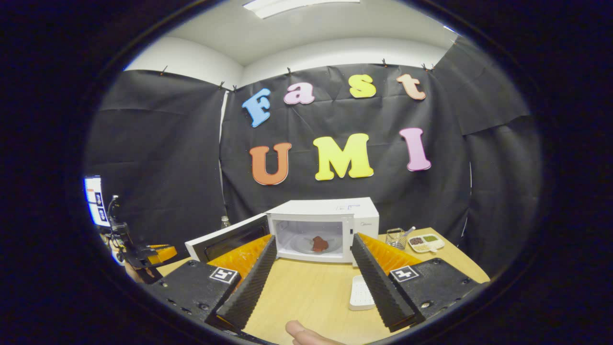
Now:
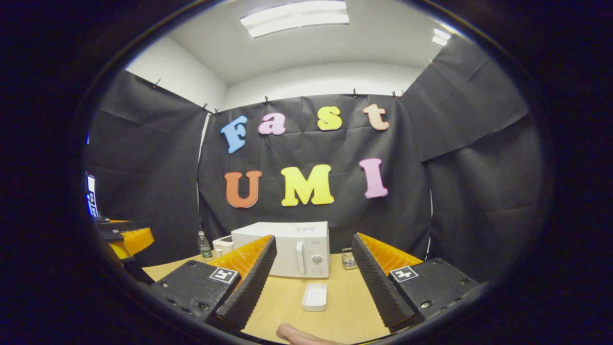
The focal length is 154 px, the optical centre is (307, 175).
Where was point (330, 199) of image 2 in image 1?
[370, 172]
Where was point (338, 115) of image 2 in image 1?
[371, 83]
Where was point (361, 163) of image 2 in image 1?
[401, 132]
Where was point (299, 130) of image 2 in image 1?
[330, 98]
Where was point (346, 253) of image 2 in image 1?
[390, 235]
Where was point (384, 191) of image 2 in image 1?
[427, 164]
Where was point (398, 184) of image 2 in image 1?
[440, 157]
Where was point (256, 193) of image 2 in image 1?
[286, 167]
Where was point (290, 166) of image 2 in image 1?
[323, 136]
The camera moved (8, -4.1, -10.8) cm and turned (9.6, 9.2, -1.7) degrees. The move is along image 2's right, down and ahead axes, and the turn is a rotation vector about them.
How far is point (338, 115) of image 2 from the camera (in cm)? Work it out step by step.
Match in image 1: (371, 83)
Lens distortion: too large to triangulate
Estimated depth ≈ 117.0 cm
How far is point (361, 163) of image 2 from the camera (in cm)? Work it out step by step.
Match in image 1: (401, 132)
Lens distortion: too large to triangulate
Estimated depth ≈ 105.4 cm
